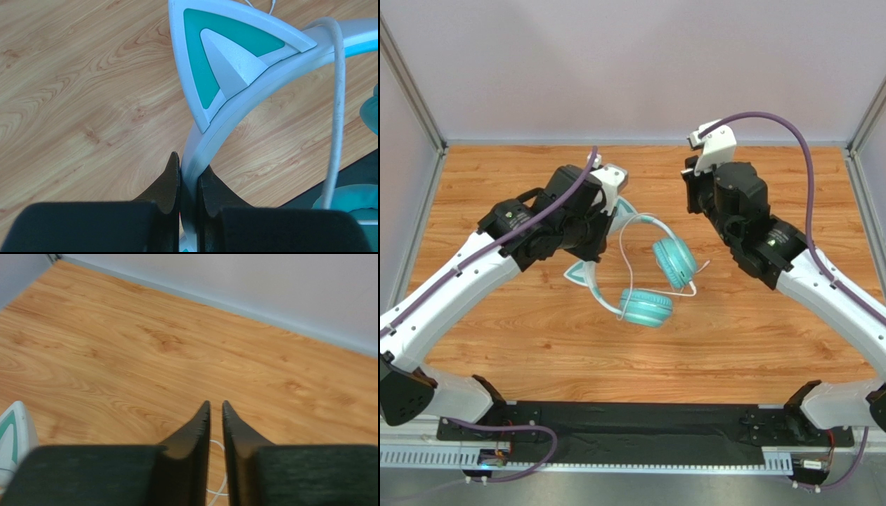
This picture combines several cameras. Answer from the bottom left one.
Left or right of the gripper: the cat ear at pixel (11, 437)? left
